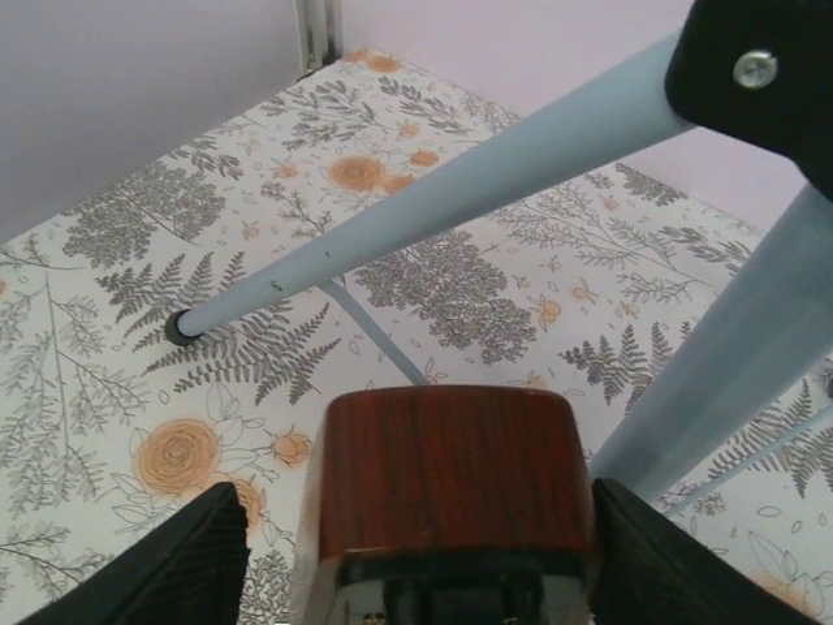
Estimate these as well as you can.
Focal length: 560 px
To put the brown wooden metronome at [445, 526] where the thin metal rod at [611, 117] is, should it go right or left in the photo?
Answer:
Right.
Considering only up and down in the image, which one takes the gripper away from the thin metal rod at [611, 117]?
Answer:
Down.
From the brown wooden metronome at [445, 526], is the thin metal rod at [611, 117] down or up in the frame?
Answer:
Up.
